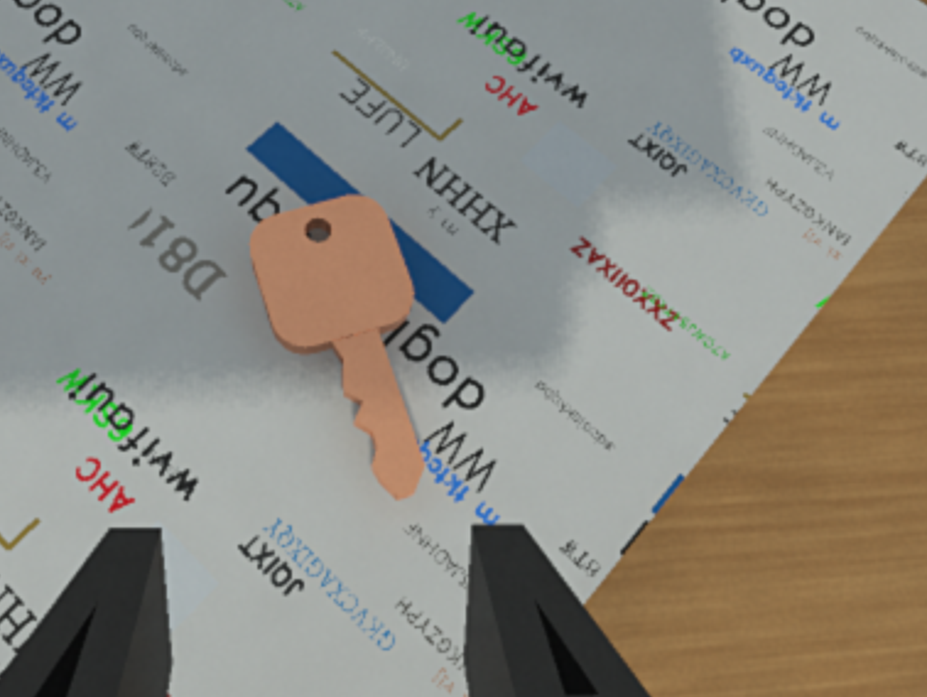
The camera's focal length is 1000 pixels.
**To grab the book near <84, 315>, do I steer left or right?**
Looks like left.

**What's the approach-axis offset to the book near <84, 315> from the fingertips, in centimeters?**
5.8 cm in the pointing direction.

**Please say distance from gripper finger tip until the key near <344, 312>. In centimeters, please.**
About 5.5 cm straight-line.

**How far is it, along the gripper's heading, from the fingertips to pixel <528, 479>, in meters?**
0.042 m in the pointing direction.

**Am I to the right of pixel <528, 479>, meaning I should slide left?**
No

